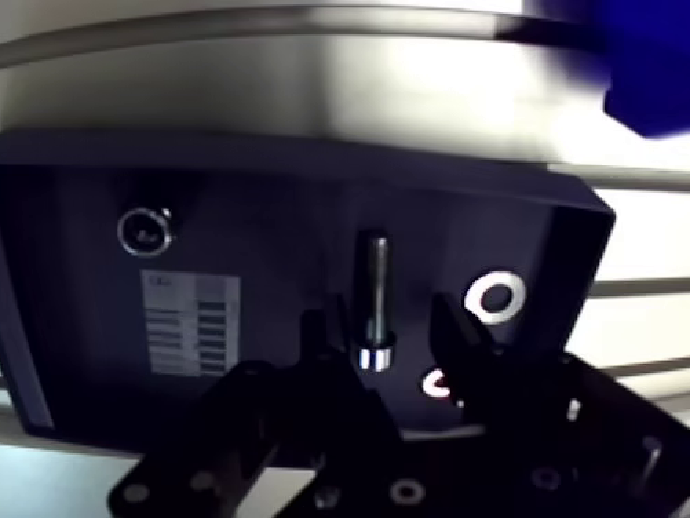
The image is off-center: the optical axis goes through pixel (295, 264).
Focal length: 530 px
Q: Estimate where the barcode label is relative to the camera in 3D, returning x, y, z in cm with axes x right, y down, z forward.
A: (-3.8, 1.5, 19.1)
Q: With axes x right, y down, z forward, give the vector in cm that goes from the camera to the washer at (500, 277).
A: (7.4, 0.5, 18.1)
